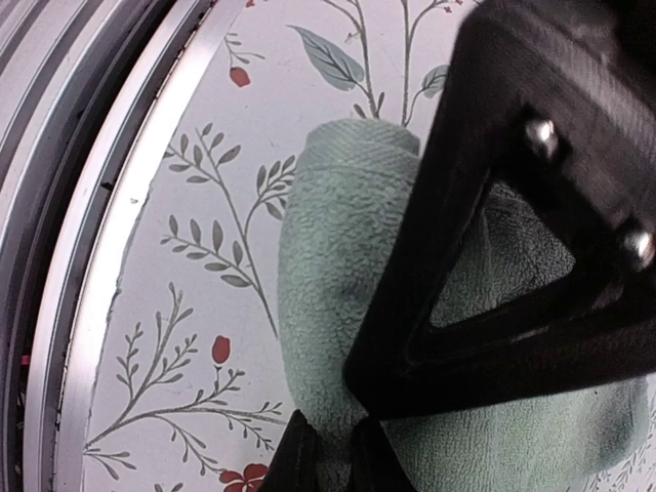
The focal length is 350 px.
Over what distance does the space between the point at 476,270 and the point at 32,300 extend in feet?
0.532

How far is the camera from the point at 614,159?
3.5 cm

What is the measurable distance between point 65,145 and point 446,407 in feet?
0.478

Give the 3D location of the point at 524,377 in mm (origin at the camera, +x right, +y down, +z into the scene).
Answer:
(34, 24, 52)

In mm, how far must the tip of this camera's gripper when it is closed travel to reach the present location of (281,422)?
18

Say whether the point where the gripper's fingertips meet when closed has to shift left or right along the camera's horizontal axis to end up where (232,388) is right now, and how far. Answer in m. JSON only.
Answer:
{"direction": "left", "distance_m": 0.031}

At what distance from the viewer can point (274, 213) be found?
0.342ft

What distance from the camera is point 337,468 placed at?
77mm

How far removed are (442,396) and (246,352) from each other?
0.197 feet

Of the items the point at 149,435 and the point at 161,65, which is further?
the point at 161,65

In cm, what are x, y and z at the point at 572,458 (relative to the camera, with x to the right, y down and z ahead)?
(11.3, 10.0, 11.4)

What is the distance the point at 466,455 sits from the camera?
97mm

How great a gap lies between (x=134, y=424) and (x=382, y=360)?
83 mm

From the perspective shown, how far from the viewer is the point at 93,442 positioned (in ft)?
0.279

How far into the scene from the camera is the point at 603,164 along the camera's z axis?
0.119 feet

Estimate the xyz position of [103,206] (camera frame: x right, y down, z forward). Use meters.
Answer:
(-0.084, -0.014, 0.111)

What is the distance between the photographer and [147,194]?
0.315ft

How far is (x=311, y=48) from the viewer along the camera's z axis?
111 millimetres

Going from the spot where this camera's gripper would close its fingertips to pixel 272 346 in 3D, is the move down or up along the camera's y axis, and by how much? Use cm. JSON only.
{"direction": "up", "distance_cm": 2.1}

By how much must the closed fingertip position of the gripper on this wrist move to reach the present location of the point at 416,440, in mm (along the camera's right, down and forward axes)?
(25, 8, 0)

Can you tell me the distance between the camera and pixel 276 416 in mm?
100

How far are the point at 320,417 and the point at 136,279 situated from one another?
66 mm

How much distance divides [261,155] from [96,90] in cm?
7.7

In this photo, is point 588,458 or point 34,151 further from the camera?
point 588,458
